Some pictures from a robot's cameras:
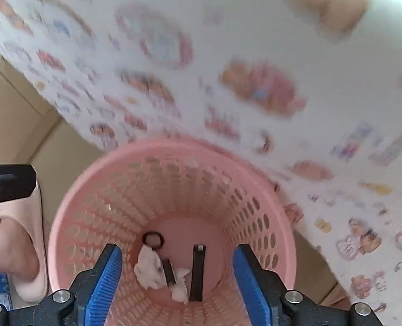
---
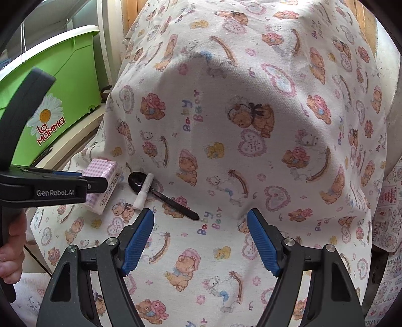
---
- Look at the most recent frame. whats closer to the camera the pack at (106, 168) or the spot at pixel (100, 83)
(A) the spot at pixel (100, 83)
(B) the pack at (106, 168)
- B
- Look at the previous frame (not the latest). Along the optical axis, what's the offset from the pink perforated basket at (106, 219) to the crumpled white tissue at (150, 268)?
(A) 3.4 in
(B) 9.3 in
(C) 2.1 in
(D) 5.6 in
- A
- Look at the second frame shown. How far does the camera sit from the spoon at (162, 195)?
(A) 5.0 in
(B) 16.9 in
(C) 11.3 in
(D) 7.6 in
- D
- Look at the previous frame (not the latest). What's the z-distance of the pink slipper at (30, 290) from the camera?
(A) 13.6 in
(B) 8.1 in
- A
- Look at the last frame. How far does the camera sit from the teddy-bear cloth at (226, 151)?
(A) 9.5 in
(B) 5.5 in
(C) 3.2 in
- B
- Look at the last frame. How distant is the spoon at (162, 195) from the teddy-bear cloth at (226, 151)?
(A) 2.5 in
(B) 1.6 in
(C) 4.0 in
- C
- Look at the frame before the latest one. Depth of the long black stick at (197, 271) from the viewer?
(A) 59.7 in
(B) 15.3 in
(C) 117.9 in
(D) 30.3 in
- B
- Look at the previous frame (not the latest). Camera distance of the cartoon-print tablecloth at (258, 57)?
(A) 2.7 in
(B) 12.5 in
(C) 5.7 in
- A
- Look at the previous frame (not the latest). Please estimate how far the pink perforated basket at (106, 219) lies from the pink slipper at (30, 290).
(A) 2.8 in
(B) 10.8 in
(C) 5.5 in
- B
